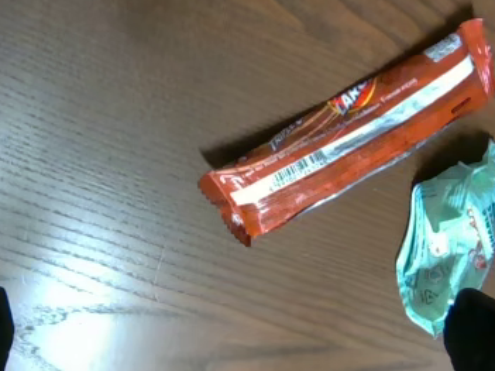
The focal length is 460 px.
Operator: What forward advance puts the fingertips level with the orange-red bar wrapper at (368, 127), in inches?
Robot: roughly 6.1 inches
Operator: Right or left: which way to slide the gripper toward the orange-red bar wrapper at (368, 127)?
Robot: right
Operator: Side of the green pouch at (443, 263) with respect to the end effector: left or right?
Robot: right
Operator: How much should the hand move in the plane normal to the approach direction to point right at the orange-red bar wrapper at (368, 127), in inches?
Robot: 3.0 inches to the right, then 0.9 inches down
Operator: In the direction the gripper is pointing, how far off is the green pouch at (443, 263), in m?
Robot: roughly 0.151 meters
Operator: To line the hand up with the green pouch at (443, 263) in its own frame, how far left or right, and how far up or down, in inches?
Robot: 5.3 inches to the right, then 4.4 inches down
